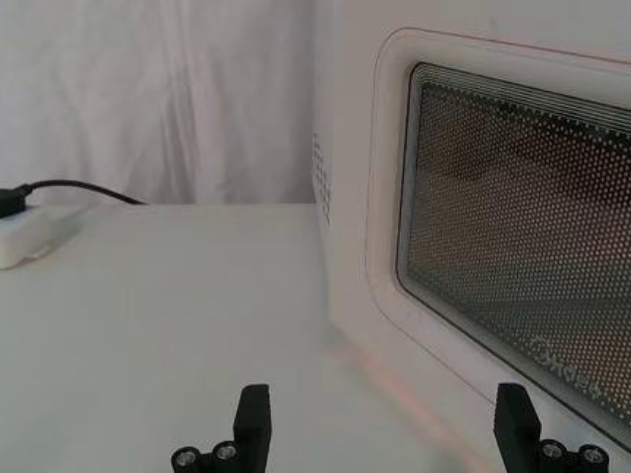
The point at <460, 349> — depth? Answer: 11.4 in
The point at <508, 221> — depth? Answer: 9.9 in
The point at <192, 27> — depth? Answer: 24.5 in
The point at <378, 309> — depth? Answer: 13.7 in
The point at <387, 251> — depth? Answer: 13.0 in
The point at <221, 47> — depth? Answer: 24.8 in
